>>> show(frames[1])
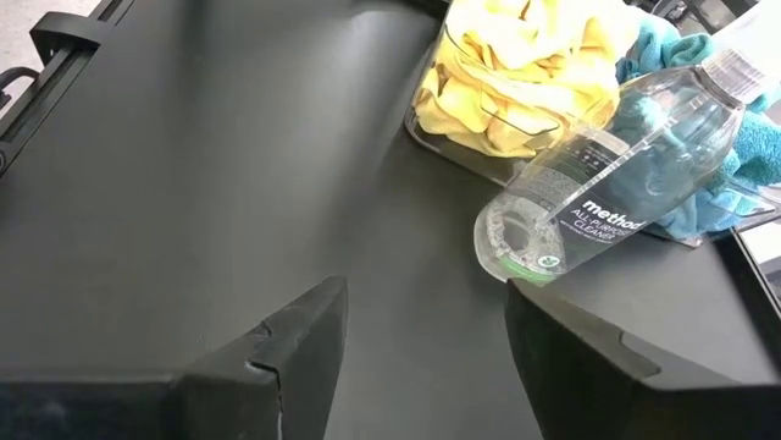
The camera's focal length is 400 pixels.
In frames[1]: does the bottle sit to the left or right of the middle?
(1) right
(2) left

1

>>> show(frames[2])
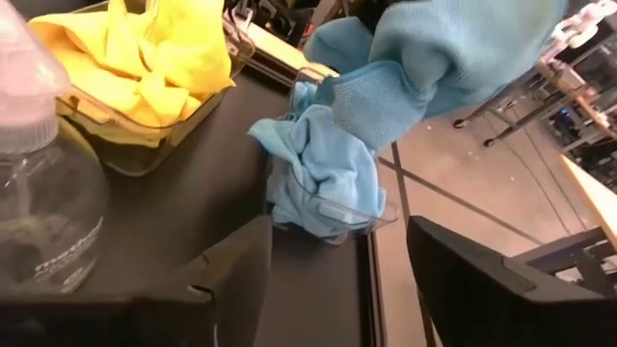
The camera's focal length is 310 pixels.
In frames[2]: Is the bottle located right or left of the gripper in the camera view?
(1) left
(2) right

1

